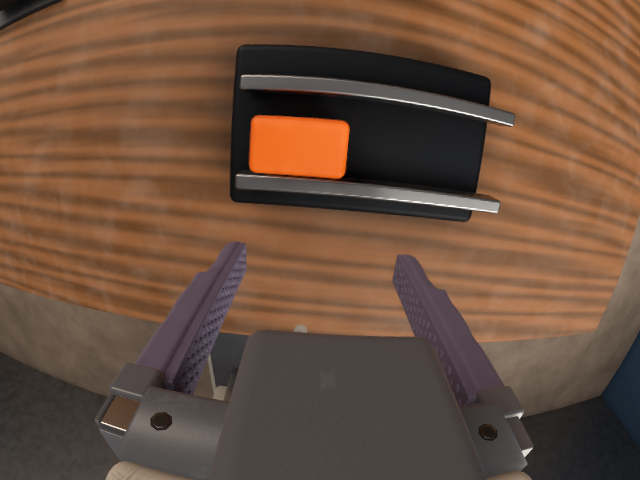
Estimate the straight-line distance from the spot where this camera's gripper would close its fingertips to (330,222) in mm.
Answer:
100

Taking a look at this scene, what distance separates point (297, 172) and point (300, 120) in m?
0.03

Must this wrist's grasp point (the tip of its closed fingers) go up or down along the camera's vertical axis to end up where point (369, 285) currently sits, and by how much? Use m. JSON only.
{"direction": "down", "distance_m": 0.030}

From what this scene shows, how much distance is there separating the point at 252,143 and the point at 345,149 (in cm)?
4.7

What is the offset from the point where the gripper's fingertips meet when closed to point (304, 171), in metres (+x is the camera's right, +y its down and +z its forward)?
(-0.008, -0.047, -0.014)

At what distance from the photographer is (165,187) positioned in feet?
0.82

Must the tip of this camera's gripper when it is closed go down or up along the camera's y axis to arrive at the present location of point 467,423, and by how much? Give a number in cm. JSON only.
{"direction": "down", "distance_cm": 2.7}

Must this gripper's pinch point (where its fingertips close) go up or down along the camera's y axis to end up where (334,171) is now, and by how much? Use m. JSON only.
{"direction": "up", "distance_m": 0.047}

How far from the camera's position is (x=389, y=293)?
0.948 ft

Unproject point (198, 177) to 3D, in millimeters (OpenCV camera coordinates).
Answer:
(-103, -53, 249)

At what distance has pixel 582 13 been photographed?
17.9 centimetres

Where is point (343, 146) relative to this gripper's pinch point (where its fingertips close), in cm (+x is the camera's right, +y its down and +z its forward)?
(1.1, -5.9, -1.8)

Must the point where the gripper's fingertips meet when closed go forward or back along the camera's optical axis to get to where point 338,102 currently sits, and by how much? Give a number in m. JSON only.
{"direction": "forward", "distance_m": 0.019}

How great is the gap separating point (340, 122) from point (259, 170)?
1.87 inches

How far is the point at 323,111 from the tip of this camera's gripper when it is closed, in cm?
9.7

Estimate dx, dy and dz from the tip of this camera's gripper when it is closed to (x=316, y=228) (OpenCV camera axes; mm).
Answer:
(-4, -22, 97)

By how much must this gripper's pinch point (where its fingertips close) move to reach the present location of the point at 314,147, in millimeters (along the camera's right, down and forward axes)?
(-3, -58, -18)

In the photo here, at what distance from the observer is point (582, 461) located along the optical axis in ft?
3.65

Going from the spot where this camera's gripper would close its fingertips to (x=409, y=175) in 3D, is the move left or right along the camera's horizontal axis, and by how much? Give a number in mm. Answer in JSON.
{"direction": "right", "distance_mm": 60}

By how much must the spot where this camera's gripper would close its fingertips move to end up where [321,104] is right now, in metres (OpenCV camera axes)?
(0.000, -0.099, 0.020)
